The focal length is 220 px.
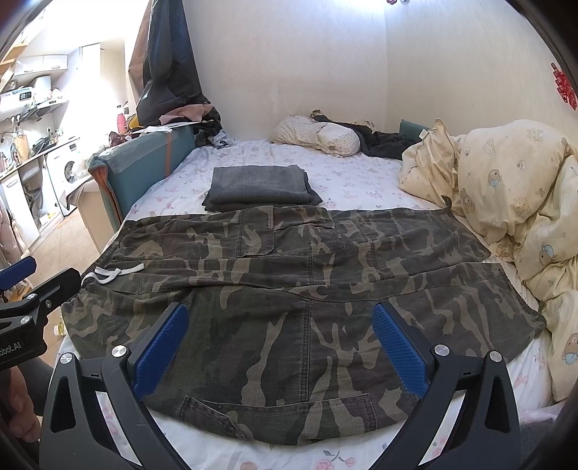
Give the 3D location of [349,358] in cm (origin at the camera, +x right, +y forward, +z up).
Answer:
(8.4, 23.5, -14.7)

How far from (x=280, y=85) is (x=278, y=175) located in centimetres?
114.6

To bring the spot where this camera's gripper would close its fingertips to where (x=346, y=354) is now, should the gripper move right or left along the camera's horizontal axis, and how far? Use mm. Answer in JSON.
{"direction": "right", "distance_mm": 80}

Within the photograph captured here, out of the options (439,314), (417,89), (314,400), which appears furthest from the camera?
(417,89)

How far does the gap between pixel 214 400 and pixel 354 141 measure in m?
1.240

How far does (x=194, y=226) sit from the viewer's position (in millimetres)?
482

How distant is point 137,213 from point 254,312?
1.475ft

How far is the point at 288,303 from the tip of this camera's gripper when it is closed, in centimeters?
18.8

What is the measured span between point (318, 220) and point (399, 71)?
61.37 inches

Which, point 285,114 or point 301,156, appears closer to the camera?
point 301,156

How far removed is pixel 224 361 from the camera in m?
0.234

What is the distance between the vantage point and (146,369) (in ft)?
0.201

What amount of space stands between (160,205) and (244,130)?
1145 mm

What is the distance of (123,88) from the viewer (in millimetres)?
1387

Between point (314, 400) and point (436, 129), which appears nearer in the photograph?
point (314, 400)

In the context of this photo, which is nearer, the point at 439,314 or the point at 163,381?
the point at 163,381

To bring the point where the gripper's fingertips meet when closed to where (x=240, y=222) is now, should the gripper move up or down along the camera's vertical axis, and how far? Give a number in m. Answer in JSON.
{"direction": "up", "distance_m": 0.074}

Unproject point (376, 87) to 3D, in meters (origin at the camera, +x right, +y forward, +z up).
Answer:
(0.746, 1.328, 1.186)

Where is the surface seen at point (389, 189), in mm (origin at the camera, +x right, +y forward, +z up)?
(363, 674, 165)

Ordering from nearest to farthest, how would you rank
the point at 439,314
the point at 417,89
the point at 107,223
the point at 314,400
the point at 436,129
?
1. the point at 314,400
2. the point at 439,314
3. the point at 436,129
4. the point at 107,223
5. the point at 417,89

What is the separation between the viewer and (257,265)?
37.9cm

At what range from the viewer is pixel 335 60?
3.941 ft

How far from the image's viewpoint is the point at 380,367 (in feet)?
0.713

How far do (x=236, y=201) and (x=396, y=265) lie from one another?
1.272 feet

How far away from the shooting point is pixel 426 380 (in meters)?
0.051

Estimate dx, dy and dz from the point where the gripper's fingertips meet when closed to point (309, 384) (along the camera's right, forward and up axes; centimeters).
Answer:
(3.1, 8.2, -12.8)

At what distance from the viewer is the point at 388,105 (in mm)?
1392
